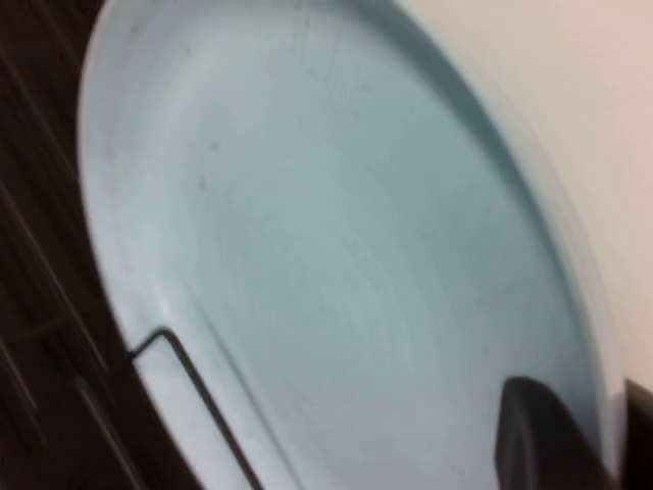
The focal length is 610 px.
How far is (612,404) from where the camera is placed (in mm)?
106

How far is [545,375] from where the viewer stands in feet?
0.426

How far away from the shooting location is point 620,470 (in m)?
0.103

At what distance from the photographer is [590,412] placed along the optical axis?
4.81 inches

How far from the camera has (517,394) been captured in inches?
4.15

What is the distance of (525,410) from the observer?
3.89 inches

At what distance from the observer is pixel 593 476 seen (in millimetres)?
81
